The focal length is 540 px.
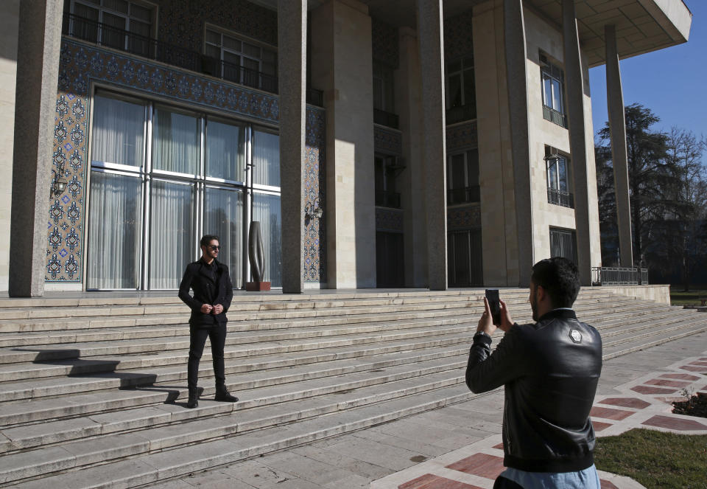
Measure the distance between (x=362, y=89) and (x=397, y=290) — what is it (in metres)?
8.21

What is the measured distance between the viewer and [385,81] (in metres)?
22.4

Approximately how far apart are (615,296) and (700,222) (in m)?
38.5

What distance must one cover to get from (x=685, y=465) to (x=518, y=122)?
15621 mm

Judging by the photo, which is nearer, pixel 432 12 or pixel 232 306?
pixel 232 306

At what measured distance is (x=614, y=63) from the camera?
82.5 ft

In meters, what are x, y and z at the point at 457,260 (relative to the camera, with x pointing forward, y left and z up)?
(22.11, -4.28, -0.67)

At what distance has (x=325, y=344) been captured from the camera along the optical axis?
8414 millimetres

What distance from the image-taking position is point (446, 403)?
6.84 meters

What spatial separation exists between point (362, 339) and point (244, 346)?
2.24 metres

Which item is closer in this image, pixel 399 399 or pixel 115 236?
pixel 399 399

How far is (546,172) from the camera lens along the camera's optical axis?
73.6ft

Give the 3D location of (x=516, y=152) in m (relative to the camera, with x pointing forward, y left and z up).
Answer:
(18.52, -5.61, 3.16)

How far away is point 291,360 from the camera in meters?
7.37

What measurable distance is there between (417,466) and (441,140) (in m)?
12.3

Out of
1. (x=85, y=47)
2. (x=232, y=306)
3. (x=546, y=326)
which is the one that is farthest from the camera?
(x=85, y=47)

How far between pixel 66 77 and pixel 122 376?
10000 mm

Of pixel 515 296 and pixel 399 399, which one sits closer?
pixel 399 399

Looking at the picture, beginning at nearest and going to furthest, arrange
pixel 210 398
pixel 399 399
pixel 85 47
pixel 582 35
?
pixel 210 398 → pixel 399 399 → pixel 85 47 → pixel 582 35

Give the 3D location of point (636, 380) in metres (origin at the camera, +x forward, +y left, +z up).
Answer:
(8.42, -4.43, -2.13)

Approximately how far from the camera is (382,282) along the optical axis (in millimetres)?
21250

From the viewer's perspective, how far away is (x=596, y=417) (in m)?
6.13

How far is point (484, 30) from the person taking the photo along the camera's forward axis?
70.8 ft
